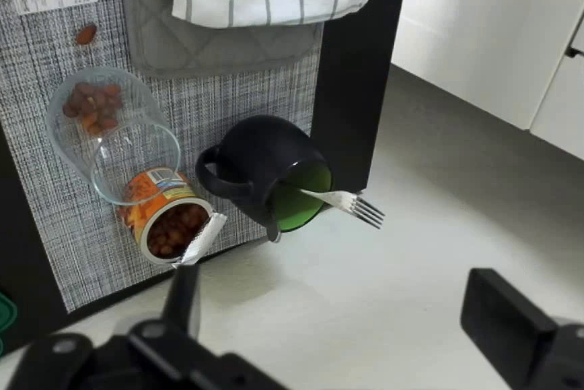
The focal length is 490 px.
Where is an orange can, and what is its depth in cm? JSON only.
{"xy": [165, 220], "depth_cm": 50.8}
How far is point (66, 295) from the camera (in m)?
0.549
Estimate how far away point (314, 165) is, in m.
0.478
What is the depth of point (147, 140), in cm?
48.4
